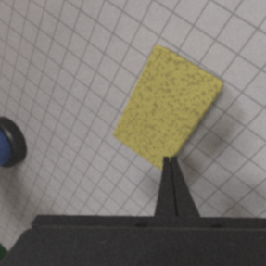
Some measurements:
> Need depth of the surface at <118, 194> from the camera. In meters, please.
0.282 m
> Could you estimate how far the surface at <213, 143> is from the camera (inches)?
7.6 in
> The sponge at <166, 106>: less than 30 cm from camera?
yes
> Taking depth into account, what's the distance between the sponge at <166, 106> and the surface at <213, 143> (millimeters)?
71 mm
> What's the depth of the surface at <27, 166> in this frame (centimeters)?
36.4 cm
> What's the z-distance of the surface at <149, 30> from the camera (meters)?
0.185 m
